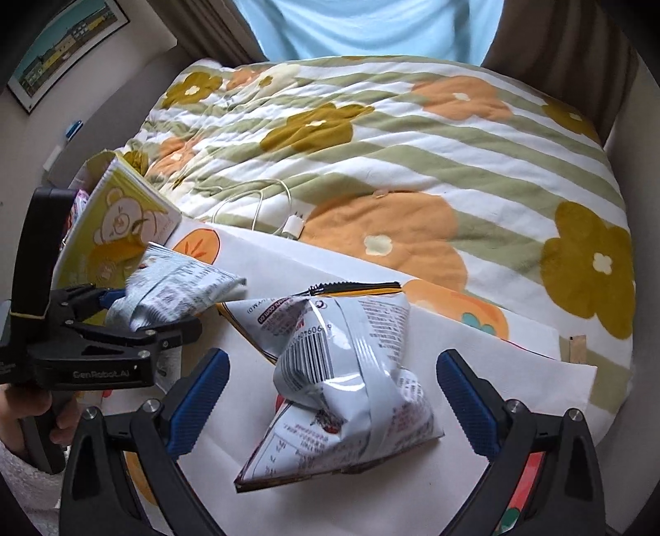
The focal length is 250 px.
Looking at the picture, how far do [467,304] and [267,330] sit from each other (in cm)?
13.5

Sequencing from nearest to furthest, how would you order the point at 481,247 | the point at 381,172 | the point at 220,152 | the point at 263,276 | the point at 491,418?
the point at 491,418 → the point at 263,276 → the point at 481,247 → the point at 381,172 → the point at 220,152

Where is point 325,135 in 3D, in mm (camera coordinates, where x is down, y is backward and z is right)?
(-329, -502, -8)

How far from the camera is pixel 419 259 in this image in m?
0.355

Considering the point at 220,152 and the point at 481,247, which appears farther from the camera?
the point at 220,152

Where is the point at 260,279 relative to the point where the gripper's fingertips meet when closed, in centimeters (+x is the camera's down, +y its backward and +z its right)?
(-3.8, -7.0, -5.6)

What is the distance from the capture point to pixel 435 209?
1.228 feet

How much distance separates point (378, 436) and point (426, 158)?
0.475 metres

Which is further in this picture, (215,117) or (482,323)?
(215,117)

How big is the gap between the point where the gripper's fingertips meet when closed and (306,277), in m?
0.074

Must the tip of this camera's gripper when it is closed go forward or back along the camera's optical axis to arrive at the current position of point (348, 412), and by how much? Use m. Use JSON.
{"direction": "back", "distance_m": 0.055}

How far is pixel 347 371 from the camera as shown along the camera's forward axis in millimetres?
83

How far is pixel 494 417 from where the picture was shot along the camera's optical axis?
0.200 ft

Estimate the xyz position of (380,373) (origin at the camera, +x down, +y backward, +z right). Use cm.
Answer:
(3.2, -8.3, 1.8)

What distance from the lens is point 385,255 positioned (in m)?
0.372

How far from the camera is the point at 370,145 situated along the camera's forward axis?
46.1cm

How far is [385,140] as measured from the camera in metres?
0.459

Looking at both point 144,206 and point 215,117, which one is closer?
point 144,206

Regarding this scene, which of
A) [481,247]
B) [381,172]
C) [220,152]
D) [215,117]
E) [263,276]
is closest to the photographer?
[263,276]

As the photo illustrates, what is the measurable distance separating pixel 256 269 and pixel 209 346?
0.248 feet

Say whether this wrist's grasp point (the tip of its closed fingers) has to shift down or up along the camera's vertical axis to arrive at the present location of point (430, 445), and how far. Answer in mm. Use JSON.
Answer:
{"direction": "down", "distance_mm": 62}

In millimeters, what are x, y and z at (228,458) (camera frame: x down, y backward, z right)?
(135, -146, -76)

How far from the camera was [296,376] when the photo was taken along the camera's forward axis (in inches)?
3.54

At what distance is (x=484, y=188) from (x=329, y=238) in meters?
0.293

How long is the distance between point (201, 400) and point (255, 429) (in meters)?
0.089

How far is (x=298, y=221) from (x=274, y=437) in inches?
15.22

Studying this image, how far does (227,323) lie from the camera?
19.0 cm
